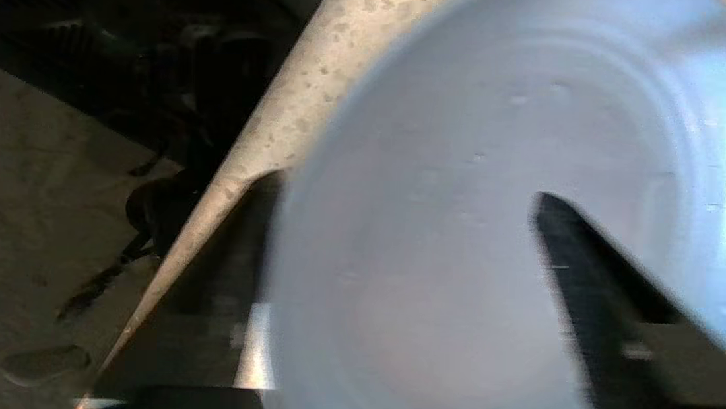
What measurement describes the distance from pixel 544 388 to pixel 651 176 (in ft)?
0.328

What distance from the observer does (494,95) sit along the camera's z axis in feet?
0.444

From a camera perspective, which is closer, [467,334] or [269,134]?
[269,134]

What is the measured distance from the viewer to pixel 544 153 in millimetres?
151

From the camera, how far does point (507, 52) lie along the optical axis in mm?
131

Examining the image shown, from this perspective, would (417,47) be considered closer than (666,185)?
Yes

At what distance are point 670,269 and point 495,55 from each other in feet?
0.463

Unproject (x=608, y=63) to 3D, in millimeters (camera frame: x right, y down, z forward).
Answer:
(87, -49, 149)

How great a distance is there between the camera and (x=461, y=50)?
0.406ft

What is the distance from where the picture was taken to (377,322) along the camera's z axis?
0.142 m

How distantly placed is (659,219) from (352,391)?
151mm

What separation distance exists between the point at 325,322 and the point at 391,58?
8.0cm

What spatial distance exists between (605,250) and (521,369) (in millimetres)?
97

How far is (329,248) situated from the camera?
0.127 meters

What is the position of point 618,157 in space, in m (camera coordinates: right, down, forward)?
(0.100, -0.018, 0.165)

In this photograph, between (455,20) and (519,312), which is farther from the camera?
(519,312)

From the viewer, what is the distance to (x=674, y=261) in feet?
0.631

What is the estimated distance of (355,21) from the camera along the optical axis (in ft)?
0.374

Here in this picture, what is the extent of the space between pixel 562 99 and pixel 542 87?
0.011 meters

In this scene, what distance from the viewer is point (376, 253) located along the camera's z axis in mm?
135

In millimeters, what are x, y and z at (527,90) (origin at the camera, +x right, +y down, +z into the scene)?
(54, -37, 140)
